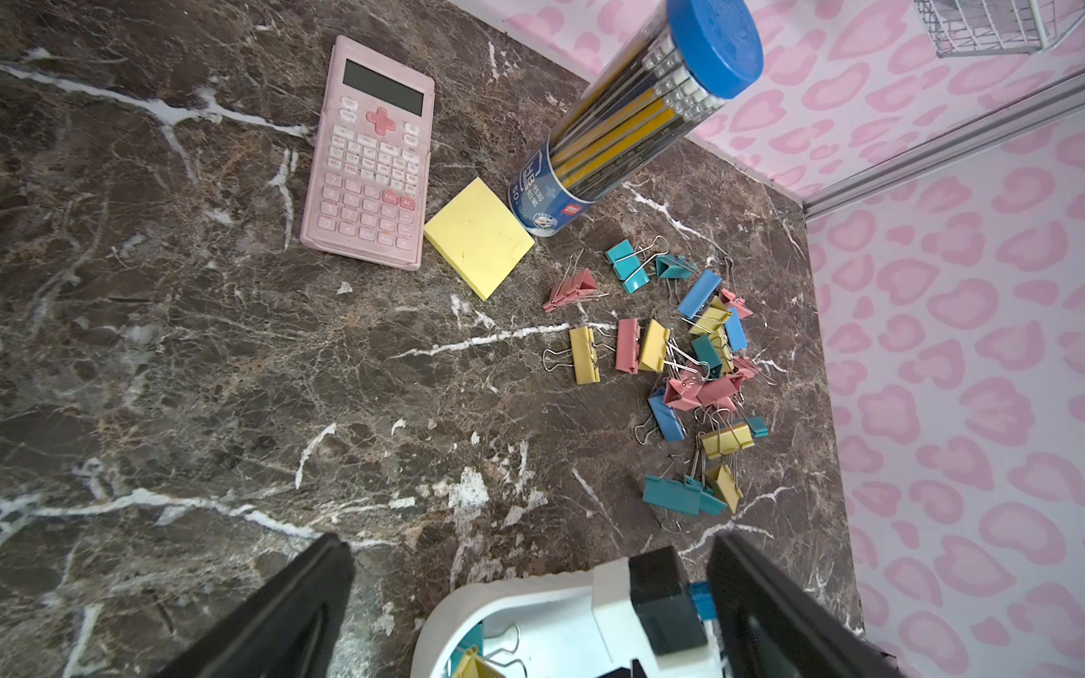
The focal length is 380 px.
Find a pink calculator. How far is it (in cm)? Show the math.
Pixel: (368, 159)
Endpoints: (358, 258), (393, 61)
Size in the image = √((393 − 358)² + (258 − 61)²) = 200 px
True size ≈ 16.3 cm
Distance from the camera = focal length × true size ÷ size in the image = 380 × 16.3 ÷ 200 = 31.0 cm
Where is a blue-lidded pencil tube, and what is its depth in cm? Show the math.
Pixel: (623, 125)
Endpoints: (601, 73), (662, 151)
Size in the image = √((662 − 601)² + (151 − 73)²) = 99 px
True size ≈ 6.3 cm
Distance from the camera = focal length × true size ÷ size in the image = 380 × 6.3 ÷ 99 = 24.2 cm
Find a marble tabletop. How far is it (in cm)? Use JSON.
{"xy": [176, 363], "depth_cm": 22.4}
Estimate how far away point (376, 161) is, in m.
0.29
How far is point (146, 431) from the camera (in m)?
0.21
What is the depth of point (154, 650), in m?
0.20
